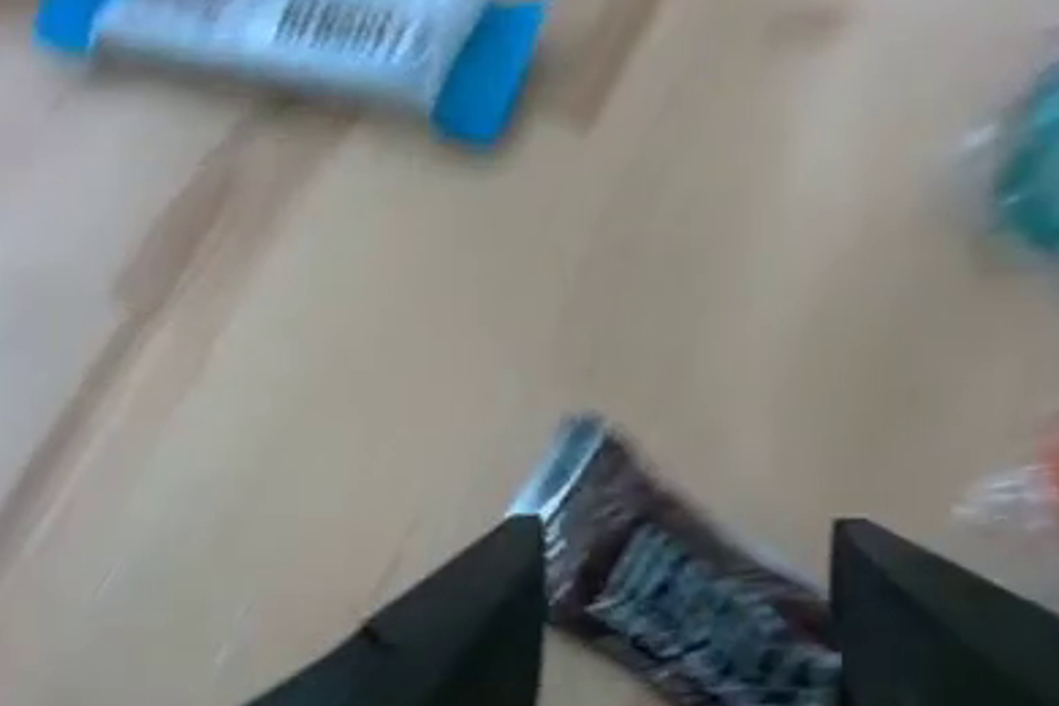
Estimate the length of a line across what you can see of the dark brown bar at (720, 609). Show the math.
True size ≈ 2.5 cm
Edges: (654, 693), (759, 562)
Size in the image = √((759 − 654)² + (693 − 562)²) = 168 px
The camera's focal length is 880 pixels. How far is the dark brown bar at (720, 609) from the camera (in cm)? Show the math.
Distance from the camera = focal length × true size / size in the image = 880 × 2.5 / 168 = 13.1 cm
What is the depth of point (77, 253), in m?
0.155
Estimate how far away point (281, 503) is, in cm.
13.7
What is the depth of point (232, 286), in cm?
15.2
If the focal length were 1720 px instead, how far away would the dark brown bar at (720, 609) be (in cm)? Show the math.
Distance from the camera = focal length × true size / size in the image = 1720 × 2.5 / 168 = 25.6 cm
